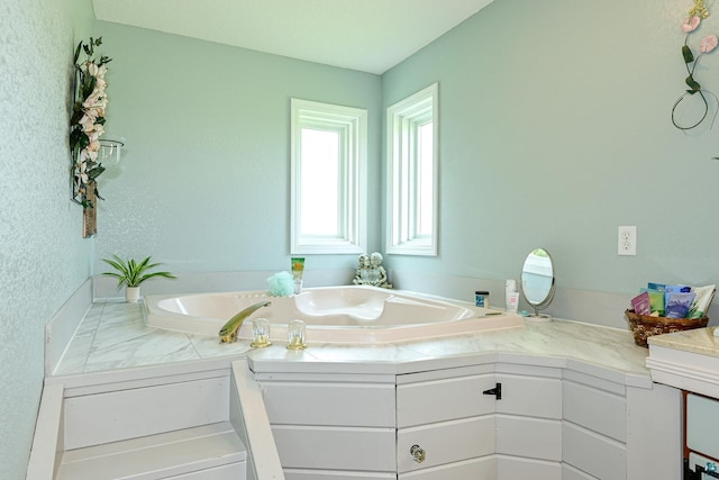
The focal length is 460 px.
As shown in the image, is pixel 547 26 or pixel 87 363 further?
pixel 547 26

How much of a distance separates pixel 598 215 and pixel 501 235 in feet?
1.78

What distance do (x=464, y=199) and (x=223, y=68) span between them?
1754 millimetres

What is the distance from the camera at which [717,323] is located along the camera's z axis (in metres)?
1.45

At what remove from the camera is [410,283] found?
10.0 ft

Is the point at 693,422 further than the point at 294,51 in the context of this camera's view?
No

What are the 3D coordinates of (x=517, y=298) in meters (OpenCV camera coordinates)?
(0.72, 0.27, 2.08)

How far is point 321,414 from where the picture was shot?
4.35 ft

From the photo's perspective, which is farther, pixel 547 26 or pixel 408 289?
pixel 408 289

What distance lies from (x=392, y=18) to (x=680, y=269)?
6.34 feet

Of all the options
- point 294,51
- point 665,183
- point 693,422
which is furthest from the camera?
point 294,51

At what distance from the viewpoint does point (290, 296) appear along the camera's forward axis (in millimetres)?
2762

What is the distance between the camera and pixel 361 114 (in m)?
3.37

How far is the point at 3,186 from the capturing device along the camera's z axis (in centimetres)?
80

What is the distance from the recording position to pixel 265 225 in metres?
3.06

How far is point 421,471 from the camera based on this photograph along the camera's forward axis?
1.34 m

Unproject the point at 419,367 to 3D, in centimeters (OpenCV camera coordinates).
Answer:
(18, 37, 135)

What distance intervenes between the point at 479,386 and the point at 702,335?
609mm

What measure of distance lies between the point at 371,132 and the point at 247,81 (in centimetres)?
95

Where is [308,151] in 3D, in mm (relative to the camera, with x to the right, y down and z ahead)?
(-377, -654, 3359)

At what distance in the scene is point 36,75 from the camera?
42.7 inches

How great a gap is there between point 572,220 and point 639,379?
934mm

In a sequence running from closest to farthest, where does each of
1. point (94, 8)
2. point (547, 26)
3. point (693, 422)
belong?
point (693, 422)
point (547, 26)
point (94, 8)
